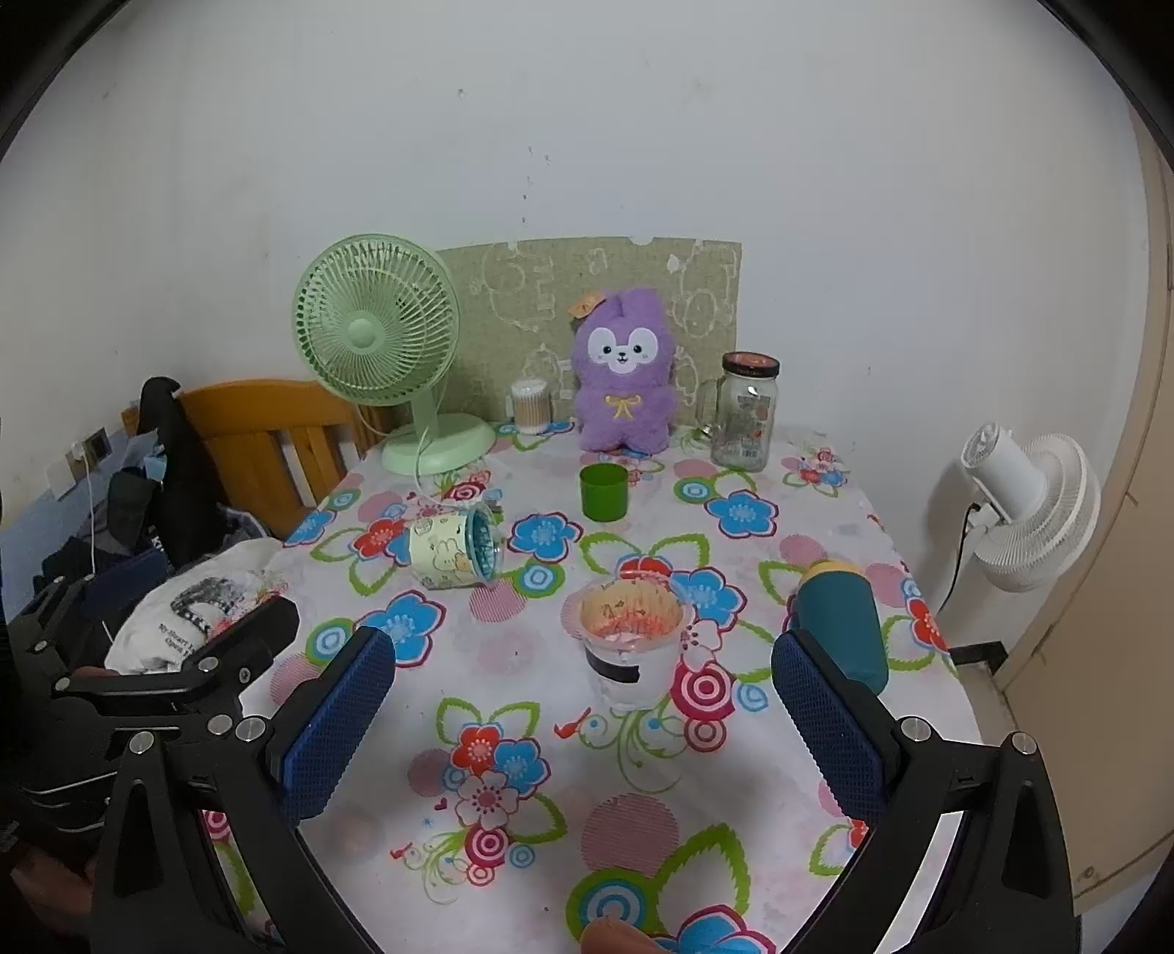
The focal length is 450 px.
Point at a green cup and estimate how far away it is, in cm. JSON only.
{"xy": [604, 492], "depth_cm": 46.0}
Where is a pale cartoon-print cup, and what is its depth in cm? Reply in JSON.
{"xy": [456, 551], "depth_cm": 36.7}
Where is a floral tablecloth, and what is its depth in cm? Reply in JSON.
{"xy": [514, 742], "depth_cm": 27.5}
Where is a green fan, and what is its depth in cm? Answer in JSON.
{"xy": [378, 331], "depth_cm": 43.6}
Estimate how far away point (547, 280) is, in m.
0.59
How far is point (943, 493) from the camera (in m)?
0.68
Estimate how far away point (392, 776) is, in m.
0.25
